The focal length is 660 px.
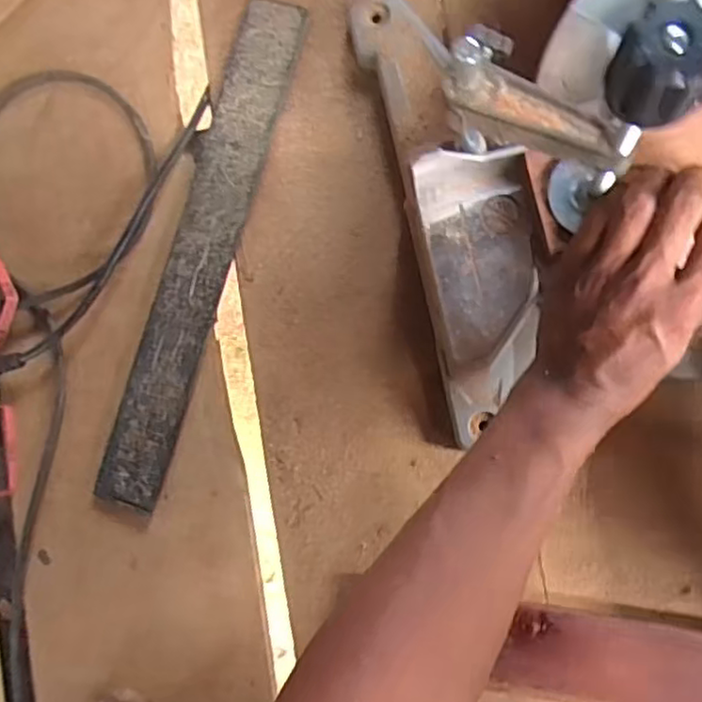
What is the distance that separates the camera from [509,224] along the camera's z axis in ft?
1.390

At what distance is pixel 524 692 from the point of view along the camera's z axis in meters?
0.446

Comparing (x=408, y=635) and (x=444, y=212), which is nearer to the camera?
(x=408, y=635)

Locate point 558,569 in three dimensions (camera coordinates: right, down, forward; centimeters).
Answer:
(15.1, 16.0, 46.4)

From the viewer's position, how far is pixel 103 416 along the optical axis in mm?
532

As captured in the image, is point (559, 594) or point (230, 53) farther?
point (230, 53)

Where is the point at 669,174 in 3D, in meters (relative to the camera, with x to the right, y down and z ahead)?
(0.171, -0.094, 0.348)

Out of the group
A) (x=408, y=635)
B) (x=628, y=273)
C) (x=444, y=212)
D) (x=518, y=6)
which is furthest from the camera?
(x=518, y=6)

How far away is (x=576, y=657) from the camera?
17.31 inches

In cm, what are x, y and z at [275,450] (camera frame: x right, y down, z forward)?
(-5.7, 7.7, 51.1)

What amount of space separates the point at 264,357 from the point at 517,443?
234mm

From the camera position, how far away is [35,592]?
0.540 meters

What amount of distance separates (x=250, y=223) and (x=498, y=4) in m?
0.255

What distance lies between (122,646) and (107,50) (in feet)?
1.578

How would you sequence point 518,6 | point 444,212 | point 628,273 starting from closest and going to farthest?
1. point 628,273
2. point 444,212
3. point 518,6

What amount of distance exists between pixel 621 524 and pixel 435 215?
10.12 inches

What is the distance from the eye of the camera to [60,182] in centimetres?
55.9

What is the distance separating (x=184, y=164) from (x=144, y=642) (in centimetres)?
37.8

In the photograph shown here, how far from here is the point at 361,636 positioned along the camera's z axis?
28.3 cm

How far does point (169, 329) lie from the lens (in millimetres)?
532

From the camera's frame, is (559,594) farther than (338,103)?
No

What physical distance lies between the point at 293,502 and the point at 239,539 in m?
0.051

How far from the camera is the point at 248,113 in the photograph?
538mm
